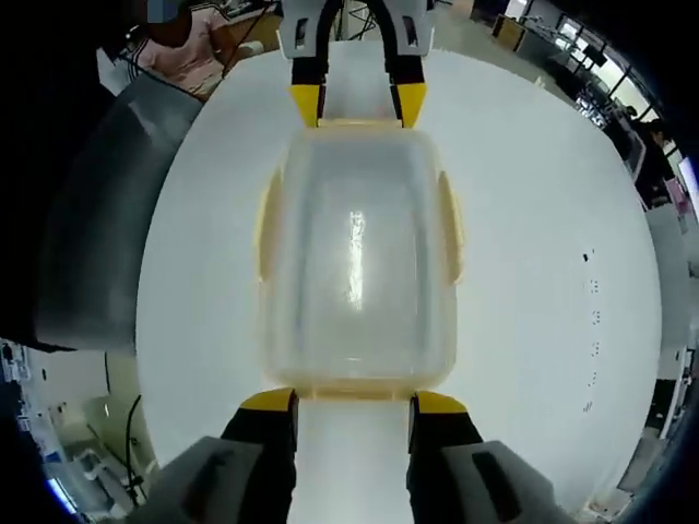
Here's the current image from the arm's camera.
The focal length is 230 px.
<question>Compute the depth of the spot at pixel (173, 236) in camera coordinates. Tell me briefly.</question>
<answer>The camera is separated from the spot at pixel (173, 236) by 206 mm.</answer>
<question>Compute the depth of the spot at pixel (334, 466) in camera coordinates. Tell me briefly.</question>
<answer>The camera is separated from the spot at pixel (334, 466) by 159 mm.</answer>
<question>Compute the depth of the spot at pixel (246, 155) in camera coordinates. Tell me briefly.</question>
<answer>The camera is separated from the spot at pixel (246, 155) by 222 mm.</answer>
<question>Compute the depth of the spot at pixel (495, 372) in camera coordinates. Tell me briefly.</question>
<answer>The camera is separated from the spot at pixel (495, 372) by 171 mm.</answer>
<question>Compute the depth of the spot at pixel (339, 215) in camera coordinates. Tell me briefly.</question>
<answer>The camera is separated from the spot at pixel (339, 215) by 195 mm.</answer>
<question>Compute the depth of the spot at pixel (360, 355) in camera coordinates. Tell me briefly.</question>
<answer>The camera is separated from the spot at pixel (360, 355) by 166 mm.</answer>
